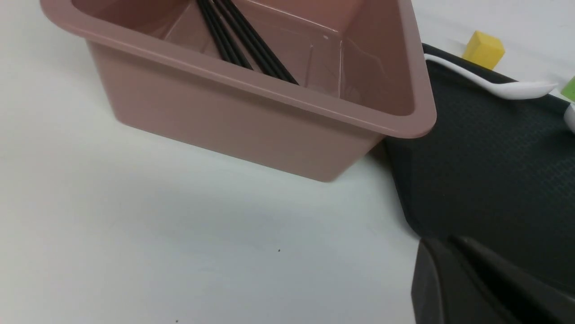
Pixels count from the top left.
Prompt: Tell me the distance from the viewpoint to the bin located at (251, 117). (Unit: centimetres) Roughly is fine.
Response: Around 25 centimetres.

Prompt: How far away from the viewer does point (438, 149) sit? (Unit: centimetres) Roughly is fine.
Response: The depth is 37 centimetres.

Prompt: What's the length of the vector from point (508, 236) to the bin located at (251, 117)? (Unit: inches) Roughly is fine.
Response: roughly 9 inches

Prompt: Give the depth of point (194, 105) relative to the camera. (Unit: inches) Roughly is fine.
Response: Estimated at 10 inches.

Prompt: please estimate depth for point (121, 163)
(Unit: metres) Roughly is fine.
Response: The depth is 0.26 metres.

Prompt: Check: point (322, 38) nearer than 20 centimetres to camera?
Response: No

